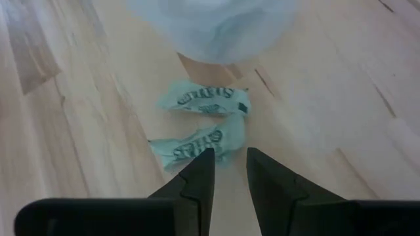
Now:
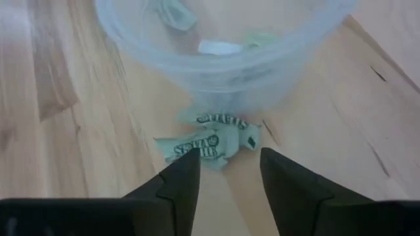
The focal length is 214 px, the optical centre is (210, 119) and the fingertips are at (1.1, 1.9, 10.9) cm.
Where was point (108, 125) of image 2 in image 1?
[93, 93]
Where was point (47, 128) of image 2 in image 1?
[31, 102]
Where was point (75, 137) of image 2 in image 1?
[61, 108]
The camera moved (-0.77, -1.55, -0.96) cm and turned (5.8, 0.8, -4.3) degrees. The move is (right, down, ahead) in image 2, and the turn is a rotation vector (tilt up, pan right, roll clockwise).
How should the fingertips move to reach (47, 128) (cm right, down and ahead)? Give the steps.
Match in image 1: (31, 102)
Lens distortion: small
Without the rotation = (31, 102) rotated by (-5.8, -0.8, 4.3) degrees = (28, 110)
Shift in x = 28 − 47 = -19 px
Pixels from centre = 28 − 210 = -182 px
Depth = (focal length × move right − pixels from centre × move ahead) / shift = (214 × (-0.77) − (-182) × (-0.96)) / (-19) = (-164.78 − 174.72) / (-19) = -339.5 / (-19) = 17.9 cm
Right of the camera ≈ -13.8 cm
Down from the camera ≈ 0.8 cm
From the fingertips = (right, down, depth) − fingertips = (-13.8, 0.8, 17.9) − (1.1, 1.9, 10.9) = (-14.9, -1.1, 7.0) cm
Between the fingers? no
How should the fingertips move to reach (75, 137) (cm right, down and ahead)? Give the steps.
Match in image 1: (61, 108)
Lens distortion: small
Without the rotation = (61, 108) rotated by (-5.8, -0.8, 4.3) degrees = (57, 118)
Shift in y = 118 − 137 = -19 px
Pixels from centre = 118 − 119 = -1 px
Depth = (focal length × move down − pixels from centre × move ahead) / shift = (214 × (-1.55) − (-1) × (-0.96)) / (-19) = (-331.7 − 0.96) / (-19) = -332.66 / (-19) = 17.5 cm
Right of the camera = (x − centre x) × depth / focal length = (75 − 210) × 17.5 / 214 = -11.0 cm
Down from the camera = (y − centre y) × depth / focal length = (137 − 119) × 17.5 / 214 = 1.5 cm
From the fingertips = (right, down, depth) − fingertips = (-11.0, 1.5, 17.5) − (1.1, 1.9, 10.9) = (-12.1, -0.4, 6.6) cm
Between the fingers? no
